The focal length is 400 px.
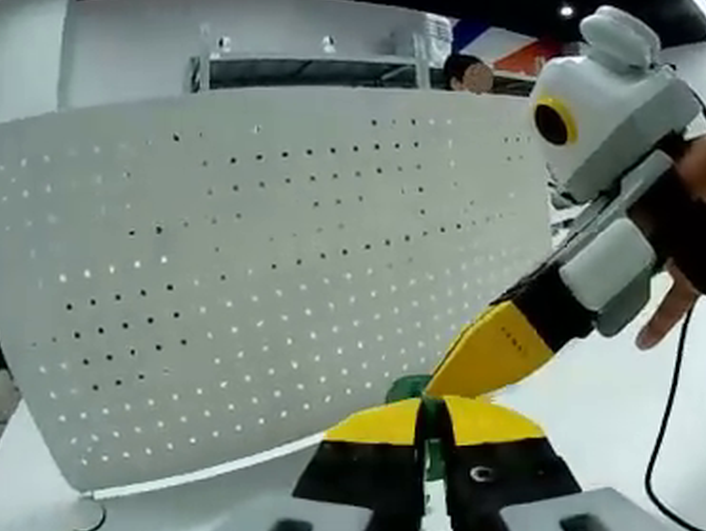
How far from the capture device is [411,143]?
0.430 metres

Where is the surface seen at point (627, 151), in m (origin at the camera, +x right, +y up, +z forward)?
(0.113, 0.045, 0.134)

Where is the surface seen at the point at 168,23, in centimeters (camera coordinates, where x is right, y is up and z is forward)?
(-141.1, 162.3, 228.0)

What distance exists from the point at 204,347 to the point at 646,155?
1.209 feet

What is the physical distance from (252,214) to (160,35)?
2.765 meters

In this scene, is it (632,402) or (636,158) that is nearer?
(636,158)

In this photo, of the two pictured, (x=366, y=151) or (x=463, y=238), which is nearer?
(x=366, y=151)

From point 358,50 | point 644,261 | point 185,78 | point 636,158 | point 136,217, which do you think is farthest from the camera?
point 358,50

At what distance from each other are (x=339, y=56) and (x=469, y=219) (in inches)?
89.11

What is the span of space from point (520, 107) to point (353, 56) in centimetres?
221.4

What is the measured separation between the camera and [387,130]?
1.362 feet

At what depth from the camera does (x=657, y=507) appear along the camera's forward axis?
0.203 metres

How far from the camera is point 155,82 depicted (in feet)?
7.622

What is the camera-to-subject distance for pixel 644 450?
0.276 m

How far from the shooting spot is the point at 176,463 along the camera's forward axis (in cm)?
35.3

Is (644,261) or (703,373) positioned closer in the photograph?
(644,261)

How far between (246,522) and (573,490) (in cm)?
5.7

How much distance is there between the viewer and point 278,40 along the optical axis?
2680 millimetres

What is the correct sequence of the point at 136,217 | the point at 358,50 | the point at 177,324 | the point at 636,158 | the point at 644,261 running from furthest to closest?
the point at 358,50
the point at 177,324
the point at 136,217
the point at 636,158
the point at 644,261

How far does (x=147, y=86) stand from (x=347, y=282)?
2.645m

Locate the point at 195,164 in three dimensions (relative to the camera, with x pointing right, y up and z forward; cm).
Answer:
(-14.4, 8.4, 33.3)

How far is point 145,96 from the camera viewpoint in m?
2.309

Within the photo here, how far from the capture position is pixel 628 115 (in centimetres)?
12.5
